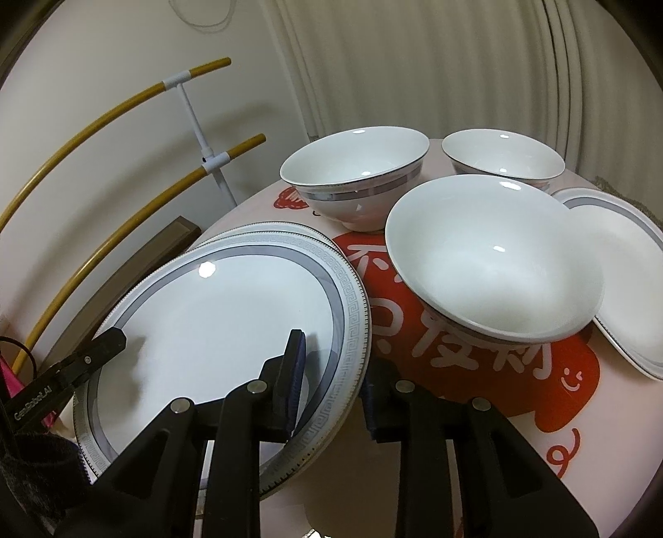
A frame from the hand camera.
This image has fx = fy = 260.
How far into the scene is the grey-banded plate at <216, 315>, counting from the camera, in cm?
The camera is 17.2 cm from the grey-banded plate at <216, 315>.
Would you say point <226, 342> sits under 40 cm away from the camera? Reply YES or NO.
YES
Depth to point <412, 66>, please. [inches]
I'd estimate 31.0 in.
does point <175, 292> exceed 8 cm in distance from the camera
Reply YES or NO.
YES
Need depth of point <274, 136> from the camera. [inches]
Close to 57.2 in.
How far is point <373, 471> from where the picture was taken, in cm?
8.8 cm or so.
